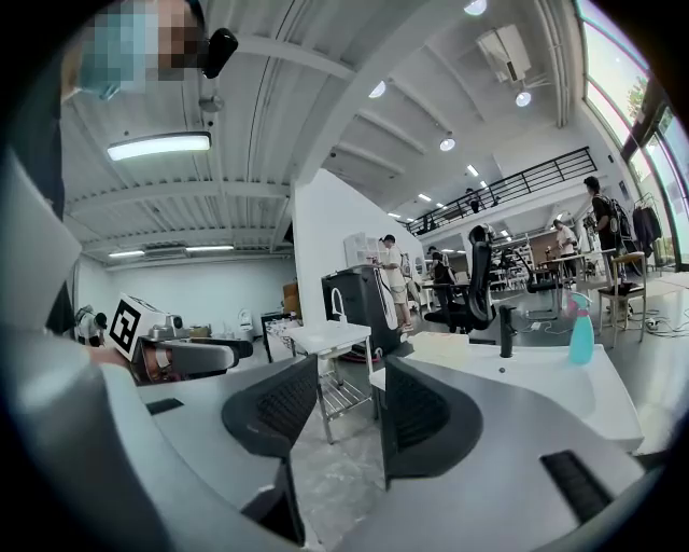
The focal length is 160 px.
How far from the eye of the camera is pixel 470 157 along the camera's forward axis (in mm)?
4379

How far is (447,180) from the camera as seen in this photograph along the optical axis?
5.477m

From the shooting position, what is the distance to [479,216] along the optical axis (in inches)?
176.31

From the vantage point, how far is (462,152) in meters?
4.476

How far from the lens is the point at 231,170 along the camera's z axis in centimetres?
173.9

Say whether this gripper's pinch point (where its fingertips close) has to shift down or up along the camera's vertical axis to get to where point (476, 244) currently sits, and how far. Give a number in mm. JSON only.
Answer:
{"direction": "up", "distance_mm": 315}

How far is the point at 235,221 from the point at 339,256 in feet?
8.093

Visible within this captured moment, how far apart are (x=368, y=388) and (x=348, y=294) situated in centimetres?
95.9

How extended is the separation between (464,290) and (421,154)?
7.041 metres

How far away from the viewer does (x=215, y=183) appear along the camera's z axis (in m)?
1.784

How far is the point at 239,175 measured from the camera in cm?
187.5

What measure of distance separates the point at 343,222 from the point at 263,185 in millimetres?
1750

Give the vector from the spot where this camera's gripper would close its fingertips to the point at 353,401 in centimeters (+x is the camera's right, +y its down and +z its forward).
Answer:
(5.6, 89.6, 98.0)

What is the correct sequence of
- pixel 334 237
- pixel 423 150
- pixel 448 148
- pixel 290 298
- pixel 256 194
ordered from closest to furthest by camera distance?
pixel 256 194
pixel 290 298
pixel 334 237
pixel 448 148
pixel 423 150

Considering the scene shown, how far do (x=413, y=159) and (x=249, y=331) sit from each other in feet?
29.759

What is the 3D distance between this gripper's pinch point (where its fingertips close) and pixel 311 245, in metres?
2.005

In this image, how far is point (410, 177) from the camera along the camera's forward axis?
21.039 ft

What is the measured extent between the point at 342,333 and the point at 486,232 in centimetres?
139.9

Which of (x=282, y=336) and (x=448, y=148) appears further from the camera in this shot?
(x=448, y=148)

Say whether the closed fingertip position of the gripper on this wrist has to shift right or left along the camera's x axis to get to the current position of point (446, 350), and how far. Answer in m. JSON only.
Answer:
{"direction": "right", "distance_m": 0.399}

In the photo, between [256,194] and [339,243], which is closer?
[256,194]

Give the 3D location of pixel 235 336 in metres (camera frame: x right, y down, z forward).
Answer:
(-3.257, 1.678, 4.033)

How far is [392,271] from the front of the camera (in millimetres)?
2601

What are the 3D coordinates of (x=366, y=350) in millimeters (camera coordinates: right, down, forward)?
(143, 537, 1153)

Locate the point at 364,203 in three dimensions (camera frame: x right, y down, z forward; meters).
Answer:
(0.427, -1.902, 3.840)

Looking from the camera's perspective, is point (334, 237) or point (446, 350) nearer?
point (446, 350)

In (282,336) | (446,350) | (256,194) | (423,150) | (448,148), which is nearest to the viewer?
(446,350)
